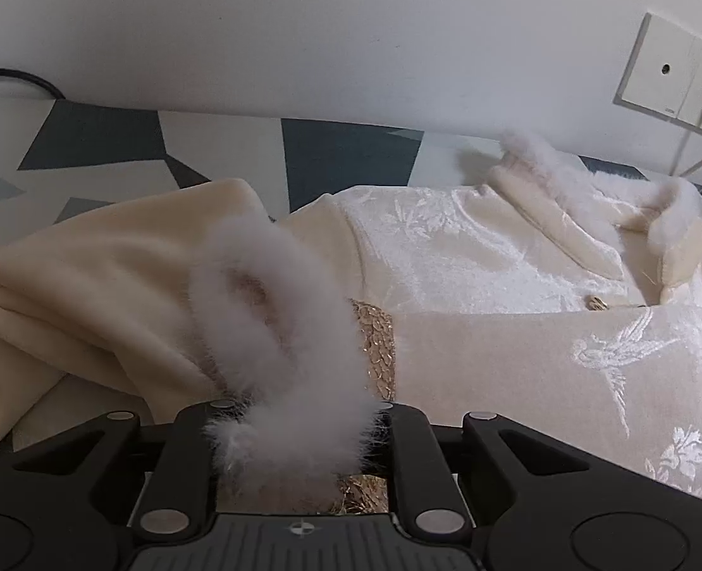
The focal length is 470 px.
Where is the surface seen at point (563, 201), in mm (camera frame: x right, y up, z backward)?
(131, 50, -266)

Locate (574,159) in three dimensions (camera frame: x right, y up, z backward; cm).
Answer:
(20.2, 10.9, -37.9)

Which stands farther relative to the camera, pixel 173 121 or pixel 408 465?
pixel 173 121

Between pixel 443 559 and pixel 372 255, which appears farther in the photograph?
pixel 372 255

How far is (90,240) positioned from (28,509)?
5.40 inches

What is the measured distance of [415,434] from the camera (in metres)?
0.091

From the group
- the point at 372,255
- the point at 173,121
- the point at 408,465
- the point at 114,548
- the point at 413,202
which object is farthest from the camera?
the point at 173,121

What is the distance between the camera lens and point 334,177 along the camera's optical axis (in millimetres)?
296

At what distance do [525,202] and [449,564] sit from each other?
25.0 cm

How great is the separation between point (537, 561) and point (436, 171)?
0.961 ft

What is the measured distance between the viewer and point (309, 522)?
62mm

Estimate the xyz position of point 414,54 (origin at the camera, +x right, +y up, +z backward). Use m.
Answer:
(0.051, 0.170, -0.321)

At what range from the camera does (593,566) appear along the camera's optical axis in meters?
0.049

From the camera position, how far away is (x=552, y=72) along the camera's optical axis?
33.8 cm

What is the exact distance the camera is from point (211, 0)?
0.273m

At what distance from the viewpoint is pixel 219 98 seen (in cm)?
32.8

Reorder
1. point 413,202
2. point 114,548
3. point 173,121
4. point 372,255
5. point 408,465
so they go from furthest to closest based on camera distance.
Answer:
point 173,121 → point 413,202 → point 372,255 → point 408,465 → point 114,548

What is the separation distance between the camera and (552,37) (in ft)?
1.034

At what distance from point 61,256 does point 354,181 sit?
0.614ft

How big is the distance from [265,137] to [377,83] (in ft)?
0.317

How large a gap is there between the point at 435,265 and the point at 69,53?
0.302 metres

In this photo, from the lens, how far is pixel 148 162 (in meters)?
0.279

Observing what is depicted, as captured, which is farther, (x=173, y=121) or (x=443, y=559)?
(x=173, y=121)
